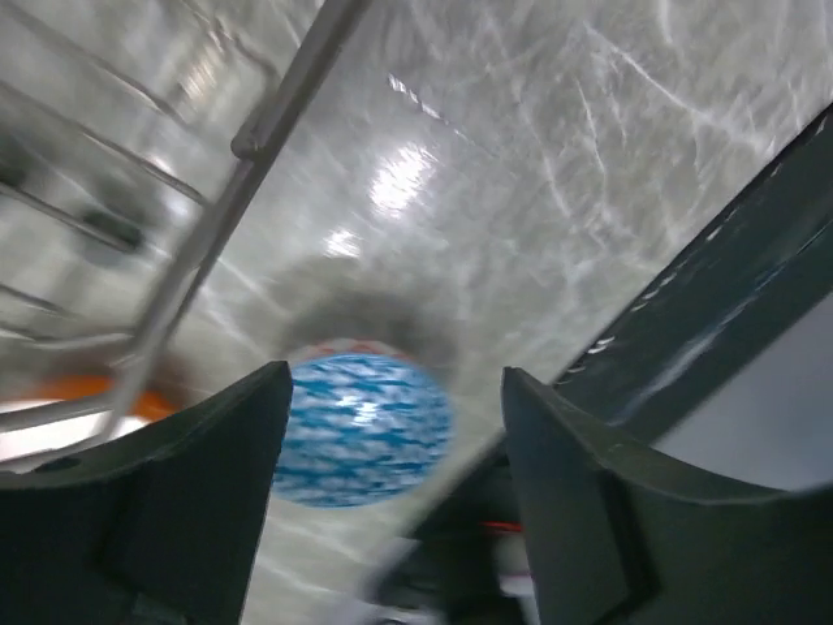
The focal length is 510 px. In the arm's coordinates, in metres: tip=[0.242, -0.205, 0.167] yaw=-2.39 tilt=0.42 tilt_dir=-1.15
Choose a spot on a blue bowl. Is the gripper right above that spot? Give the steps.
Blue bowl: at (368, 429)
Where the gripper would land: (368, 221)
Error right in the image: about -0.006 m
Error up in the image: about -0.118 m
Image right, in the arm's axes = (cos(yaw), sin(yaw)) = (cos(-2.39), sin(-2.39)) = (-0.731, -0.683)
Image up, in the arm's axes = (-sin(yaw), cos(yaw)) = (0.683, -0.731)
Move = error right * image right + error up * image up = -0.006 * (-0.731, -0.683) + (-0.118) * (0.683, -0.731) = (-0.076, 0.090) m
Goal = tip + move = (0.242, -0.205) + (-0.076, 0.090) = (0.166, -0.115) m
Length of the move = sqrt((-0.076)^2 + 0.090^2) = 0.118 m
Lined up (within 0.02 m)? 0.118 >= 0.02, so no
